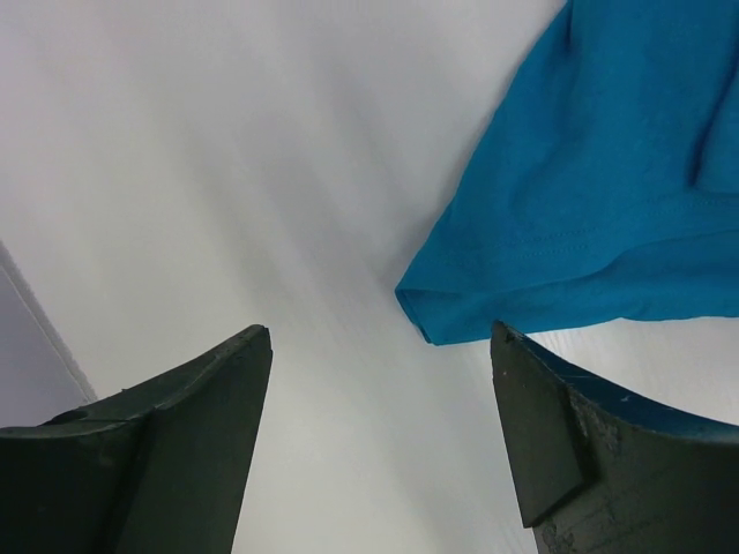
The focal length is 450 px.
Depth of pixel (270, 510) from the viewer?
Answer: 286 millimeters or so.
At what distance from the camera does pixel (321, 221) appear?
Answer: That's 234 millimeters.
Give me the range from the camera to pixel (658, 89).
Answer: That's 194 millimeters.
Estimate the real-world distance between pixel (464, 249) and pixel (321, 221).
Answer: They're about 75 millimeters apart.
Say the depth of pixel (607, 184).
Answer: It's about 202 millimeters away.
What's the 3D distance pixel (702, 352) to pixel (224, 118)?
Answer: My estimate is 266 millimeters.
